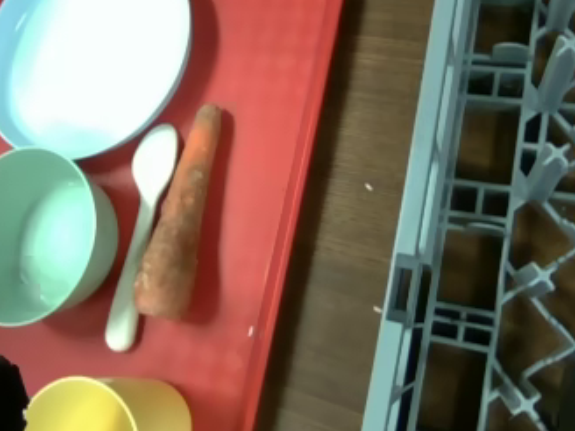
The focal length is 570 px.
Q1. What's the camera's distance to the surface at x=570, y=14?
A1. 30.6cm, roughly.

Q2. Estimate the distance that separates the surface at x=500, y=370 and the surface at x=554, y=309.
A2. Estimated: 4.8cm.

Q3. Which is nearer to the camera, would you say: the surface at x=530, y=48 or the surface at x=298, y=111?
A3. Pretty sure it's the surface at x=530, y=48.

Q4. So how far away from us is the surface at x=554, y=309 in this picture?
A4. Roughly 31.3cm.

Q5. What is the depth value of the surface at x=500, y=370?
A5. It's roughly 30.0cm from the lens.

Q6. Which one's further back, the surface at x=58, y=146 or the surface at x=270, y=407?
A6. It's the surface at x=58, y=146.

